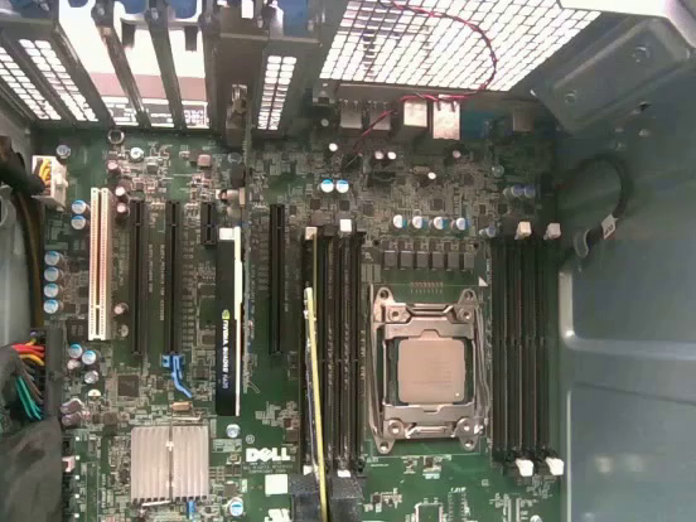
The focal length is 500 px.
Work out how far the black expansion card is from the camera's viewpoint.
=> 23.3 cm.
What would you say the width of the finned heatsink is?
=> 4.4 cm.
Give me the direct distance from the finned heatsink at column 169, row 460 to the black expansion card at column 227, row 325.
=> 10.4 cm.
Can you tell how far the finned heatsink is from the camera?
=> 28.7 cm.
